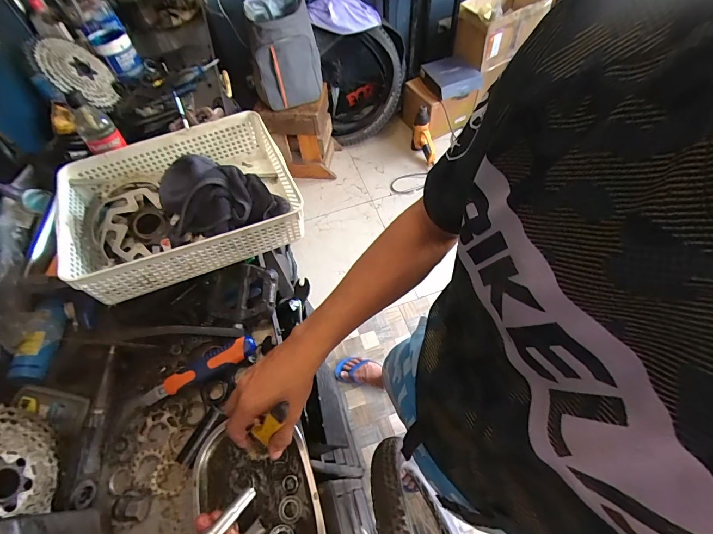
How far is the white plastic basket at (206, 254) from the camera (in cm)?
55.7
